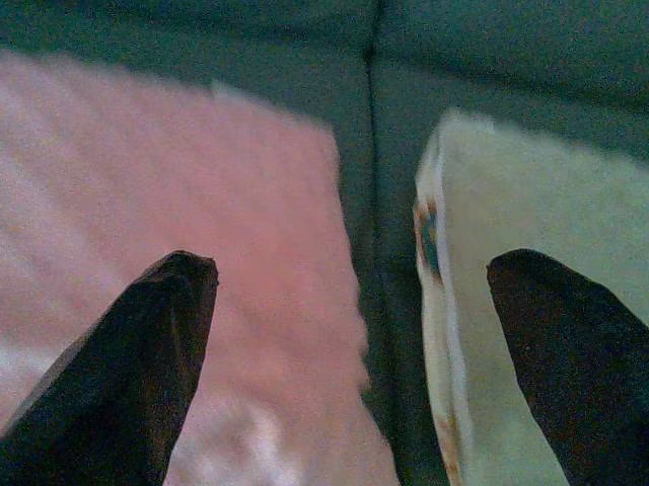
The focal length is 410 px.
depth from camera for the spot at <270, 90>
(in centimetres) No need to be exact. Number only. 36
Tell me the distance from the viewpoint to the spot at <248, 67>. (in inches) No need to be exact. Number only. 15
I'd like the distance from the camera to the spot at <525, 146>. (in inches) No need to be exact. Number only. 11
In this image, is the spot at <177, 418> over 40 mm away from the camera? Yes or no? yes
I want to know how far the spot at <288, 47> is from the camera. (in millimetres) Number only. 419
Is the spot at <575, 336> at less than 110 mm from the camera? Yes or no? yes
